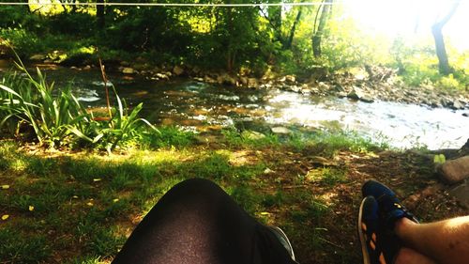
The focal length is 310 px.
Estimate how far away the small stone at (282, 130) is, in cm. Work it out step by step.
Edge pixels: (271, 129), (290, 130)
Real span ≈ 35.0 cm
Span in the image = √((290 - 271)² + (130 - 129)²) = 19 px
Distance from the camera = focal length · real span / span in the image = 310 · 35.0 / 19 = 571.1 cm
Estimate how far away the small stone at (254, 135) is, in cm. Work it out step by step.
Edge pixels: (241, 133), (265, 136)
Real span ≈ 36.2 cm
Span in the image = √((265 - 241)² + (136 - 133)²) = 24 px
Distance from the camera = focal length · real span / span in the image = 310 · 36.2 / 24 = 467.6 cm
